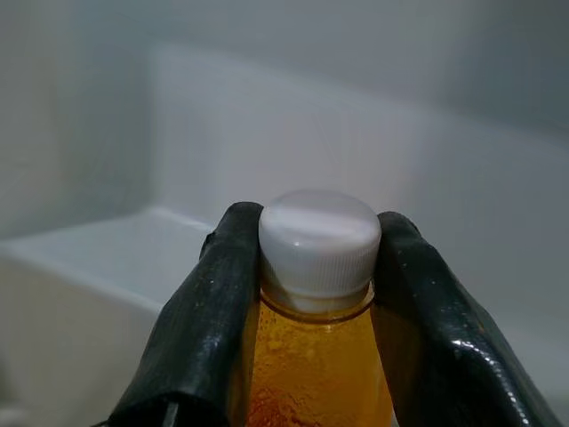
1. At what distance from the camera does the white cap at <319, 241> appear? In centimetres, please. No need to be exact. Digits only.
7
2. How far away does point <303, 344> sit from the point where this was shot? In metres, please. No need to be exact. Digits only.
0.08
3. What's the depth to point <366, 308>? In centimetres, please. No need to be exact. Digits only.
8
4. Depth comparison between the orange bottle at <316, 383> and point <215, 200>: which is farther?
point <215, 200>
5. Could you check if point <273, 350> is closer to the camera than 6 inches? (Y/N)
Y
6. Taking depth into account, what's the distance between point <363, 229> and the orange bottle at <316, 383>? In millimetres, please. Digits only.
39
